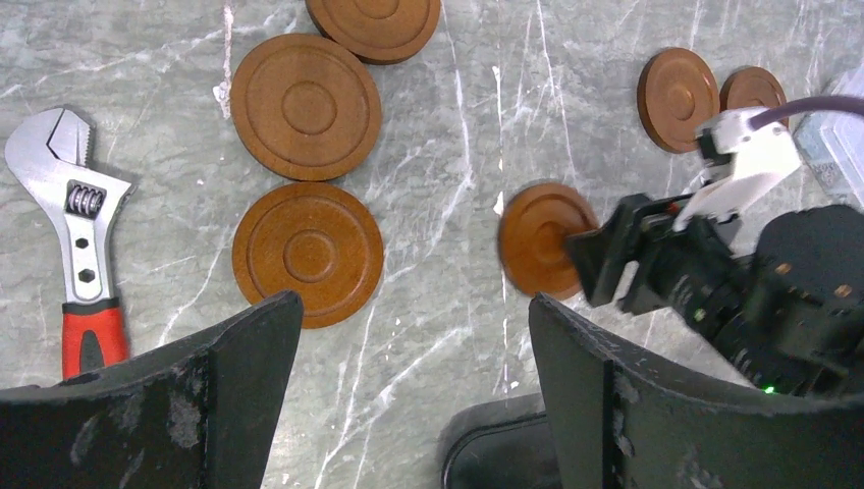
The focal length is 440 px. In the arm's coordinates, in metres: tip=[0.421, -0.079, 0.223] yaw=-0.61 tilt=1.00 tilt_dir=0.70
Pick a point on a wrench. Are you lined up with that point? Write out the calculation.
Wrench: pixel (79, 196)
Where the gripper would land if lowered straight down: (326, 283)
Error right in the picture ≈ -0.156 m
Error up in the picture ≈ 0.054 m
Picture right, in the arm's axes = (cos(yaw), sin(yaw)) = (cos(-0.61), sin(-0.61)) = (0.820, -0.573)
Picture up, in the arm's axes = (-sin(yaw), cos(yaw)) = (0.573, 0.820)
Move = error right × picture right + error up × picture up = -0.156 × (0.820, -0.573) + 0.054 × (0.573, 0.820) = (-0.097, 0.134) m
New position = tip + move = (0.421, -0.079) + (-0.097, 0.134) = (0.324, 0.055) m
Distance to move = √((-0.097)² + 0.134²) = 0.165 m
Lined up (within 0.02 m)? 0.165 ≥ 0.02, so no
